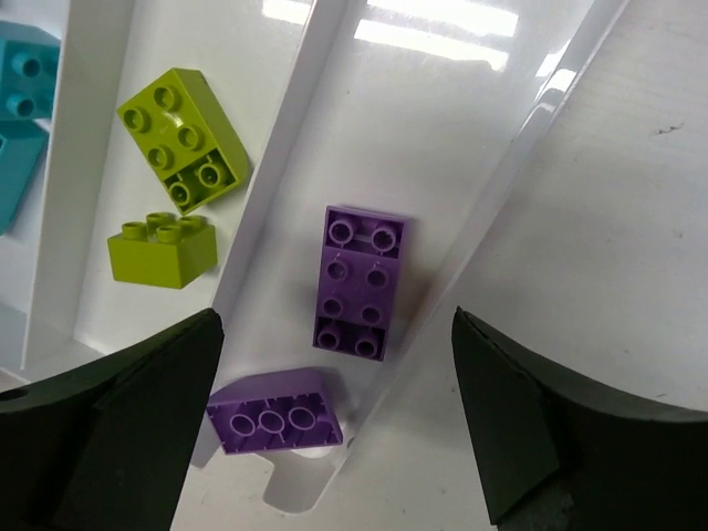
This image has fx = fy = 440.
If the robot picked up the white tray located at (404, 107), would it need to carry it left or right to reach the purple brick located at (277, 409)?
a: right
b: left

b

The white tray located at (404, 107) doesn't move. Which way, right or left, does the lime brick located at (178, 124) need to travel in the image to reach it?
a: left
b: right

b

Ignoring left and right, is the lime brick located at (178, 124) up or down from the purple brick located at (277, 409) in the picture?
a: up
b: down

a

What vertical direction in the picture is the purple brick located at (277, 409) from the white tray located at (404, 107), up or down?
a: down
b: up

a

